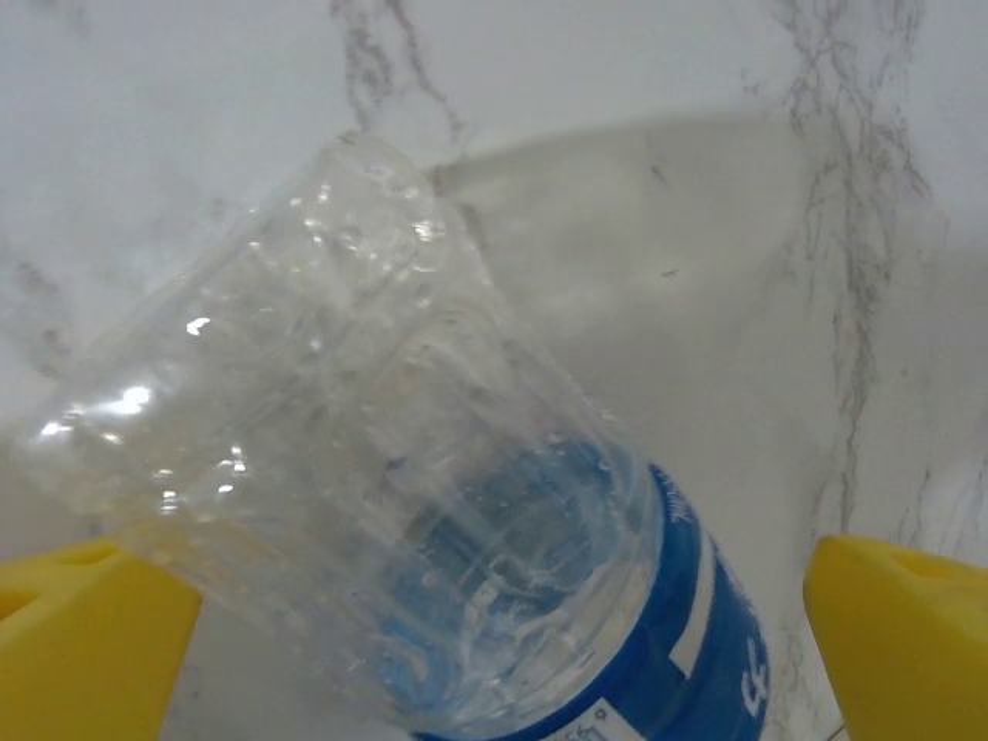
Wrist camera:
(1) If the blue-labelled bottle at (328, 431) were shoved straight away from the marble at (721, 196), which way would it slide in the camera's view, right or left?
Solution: left
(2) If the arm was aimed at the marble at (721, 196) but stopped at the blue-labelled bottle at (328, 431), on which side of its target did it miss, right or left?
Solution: left
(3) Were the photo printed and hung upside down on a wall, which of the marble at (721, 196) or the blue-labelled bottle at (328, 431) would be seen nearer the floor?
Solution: the marble
